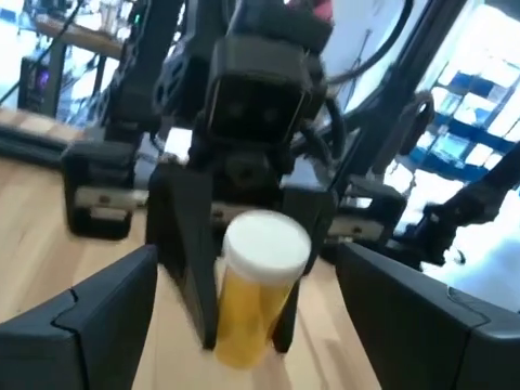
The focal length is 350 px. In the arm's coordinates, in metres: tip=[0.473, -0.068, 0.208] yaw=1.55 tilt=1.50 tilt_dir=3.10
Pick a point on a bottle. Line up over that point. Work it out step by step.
Bottle: at (257, 284)
Going straight down, the gripper lands at: (247, 259)
Error right in the picture ≈ 0.002 m
Error up in the picture ≈ -0.010 m
Picture right, in the arm's axes = (cos(yaw), sin(yaw)) = (cos(1.55), sin(1.55)) = (0.021, 1.000)
Picture up, in the arm's axes = (-sin(yaw), cos(yaw)) = (-1.000, 0.021)
Move = error right × picture right + error up × picture up = 0.002 × (0.021, 1.000) + (-0.010) × (-1.000, 0.021) = (0.010, 0.002) m
Goal = tip + move = (0.473, -0.068) + (0.010, 0.002) = (0.483, -0.066) m
Length of the move = √(0.010² + 0.002²) = 0.010 m
Lined up already (within 0.02 m)? 0.010 < 0.02, so yes
